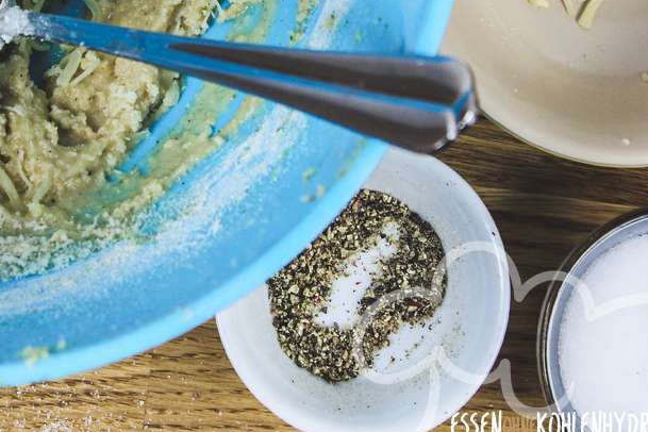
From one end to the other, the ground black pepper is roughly 7.0 centimeters.
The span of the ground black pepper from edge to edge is 4.4 centimeters.
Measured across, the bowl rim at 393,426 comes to 9.6 centimeters.
